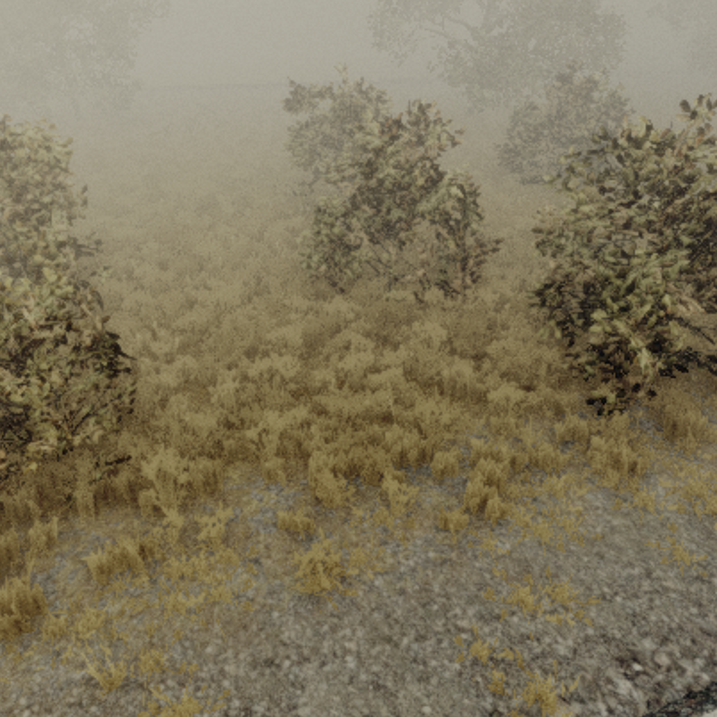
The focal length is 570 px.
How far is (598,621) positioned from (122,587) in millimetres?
4206

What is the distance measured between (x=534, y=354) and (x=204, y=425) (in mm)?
4753

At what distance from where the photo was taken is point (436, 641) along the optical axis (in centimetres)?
513

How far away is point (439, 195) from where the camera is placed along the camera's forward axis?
31.9 feet

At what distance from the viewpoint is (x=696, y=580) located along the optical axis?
5879 millimetres

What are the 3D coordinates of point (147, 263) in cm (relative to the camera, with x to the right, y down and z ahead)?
(-430, -195, 1099)

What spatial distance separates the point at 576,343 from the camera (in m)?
9.54

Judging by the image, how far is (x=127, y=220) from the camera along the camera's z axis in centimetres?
1379

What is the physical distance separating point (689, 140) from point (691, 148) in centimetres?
105

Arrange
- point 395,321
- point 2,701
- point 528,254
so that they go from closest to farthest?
1. point 2,701
2. point 395,321
3. point 528,254

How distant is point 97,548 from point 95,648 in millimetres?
1083

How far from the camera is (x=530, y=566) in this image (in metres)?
5.86

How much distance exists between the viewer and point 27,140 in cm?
827

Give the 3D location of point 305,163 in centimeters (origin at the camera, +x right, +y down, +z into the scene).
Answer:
(-140, -507, 1422)

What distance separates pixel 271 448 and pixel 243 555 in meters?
1.49

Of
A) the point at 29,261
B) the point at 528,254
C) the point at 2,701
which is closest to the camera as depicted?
the point at 2,701

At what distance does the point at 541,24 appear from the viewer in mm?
23507

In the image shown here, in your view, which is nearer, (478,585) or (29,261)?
(478,585)

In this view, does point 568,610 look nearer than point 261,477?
Yes

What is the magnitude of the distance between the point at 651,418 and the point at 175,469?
19.5 feet

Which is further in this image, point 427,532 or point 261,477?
point 261,477
